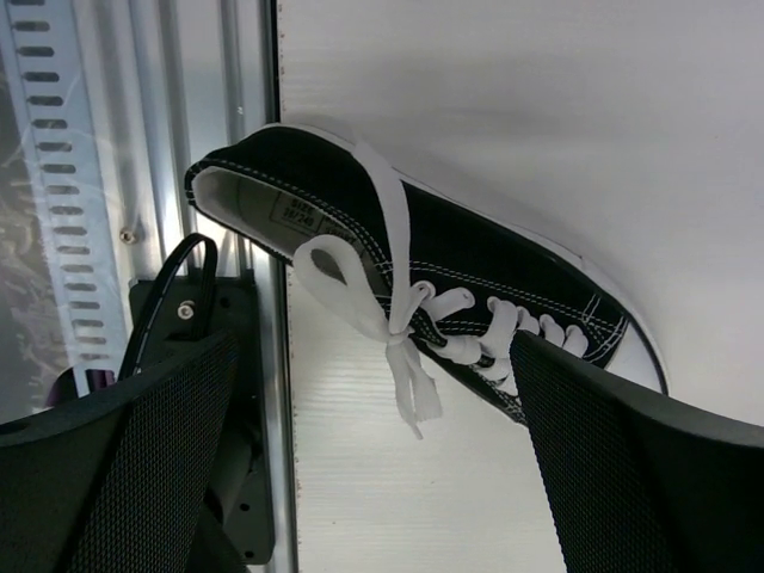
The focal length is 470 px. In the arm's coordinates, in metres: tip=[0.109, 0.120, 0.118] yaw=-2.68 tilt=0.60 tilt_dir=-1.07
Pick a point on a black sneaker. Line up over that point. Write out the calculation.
Black sneaker: at (431, 279)
Where the gripper would land: (374, 328)
Offset right in the image ~ 0.022 m
Offset up in the image ~ 0.011 m
Image right, in the arm's axes = (cos(yaw), sin(yaw)) = (cos(-2.68), sin(-2.68)) = (-0.895, -0.445)
Image up, in the arm's axes = (-sin(yaw), cos(yaw)) = (0.445, -0.895)
Move = offset right * image right + offset up * image up = 0.022 * (-0.895, -0.445) + 0.011 * (0.445, -0.895) = (-0.015, -0.020) m
New position = tip + move = (0.109, 0.120) + (-0.015, -0.020) = (0.094, 0.100) m
Distance to move = sqrt((-0.015)**2 + (-0.020)**2) = 0.025 m
Lined up to begin with (within 0.02 m)? 0.025 >= 0.02, so no
